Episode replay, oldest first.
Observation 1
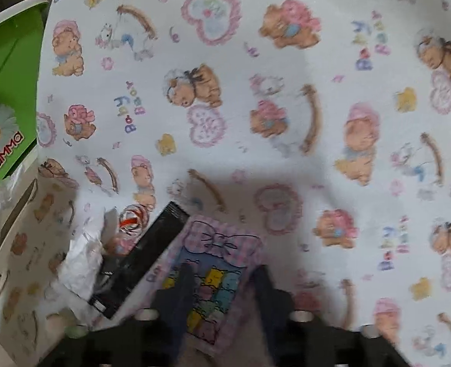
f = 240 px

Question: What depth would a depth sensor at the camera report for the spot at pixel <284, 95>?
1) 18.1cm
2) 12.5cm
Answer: 2

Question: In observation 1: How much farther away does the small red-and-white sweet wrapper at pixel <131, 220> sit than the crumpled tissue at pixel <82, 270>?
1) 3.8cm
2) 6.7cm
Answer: 1

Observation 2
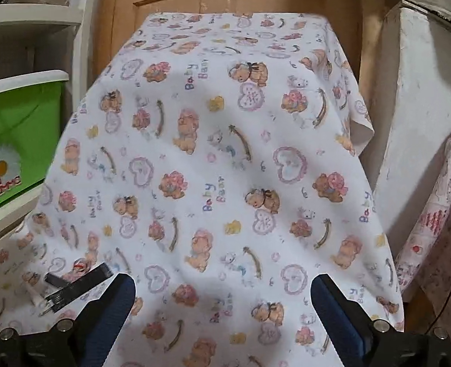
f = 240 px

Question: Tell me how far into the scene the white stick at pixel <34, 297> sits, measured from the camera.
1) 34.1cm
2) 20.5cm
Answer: 2

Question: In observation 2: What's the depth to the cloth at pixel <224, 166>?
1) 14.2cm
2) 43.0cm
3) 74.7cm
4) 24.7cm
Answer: 4

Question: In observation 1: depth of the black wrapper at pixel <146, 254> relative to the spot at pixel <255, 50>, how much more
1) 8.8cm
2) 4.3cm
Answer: 2

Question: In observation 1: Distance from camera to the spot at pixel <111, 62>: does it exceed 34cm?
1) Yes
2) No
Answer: 2

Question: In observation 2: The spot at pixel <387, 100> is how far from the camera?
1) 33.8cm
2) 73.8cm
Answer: 1

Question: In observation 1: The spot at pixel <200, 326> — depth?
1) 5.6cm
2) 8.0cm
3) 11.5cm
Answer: 3

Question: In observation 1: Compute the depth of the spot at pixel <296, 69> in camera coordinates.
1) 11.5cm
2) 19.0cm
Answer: 1

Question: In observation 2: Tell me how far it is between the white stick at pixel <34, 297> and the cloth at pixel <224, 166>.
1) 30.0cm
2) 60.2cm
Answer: 1

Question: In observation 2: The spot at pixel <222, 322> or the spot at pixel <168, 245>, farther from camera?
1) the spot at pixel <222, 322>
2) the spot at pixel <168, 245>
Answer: 2

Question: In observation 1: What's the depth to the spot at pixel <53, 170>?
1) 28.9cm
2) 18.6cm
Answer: 2

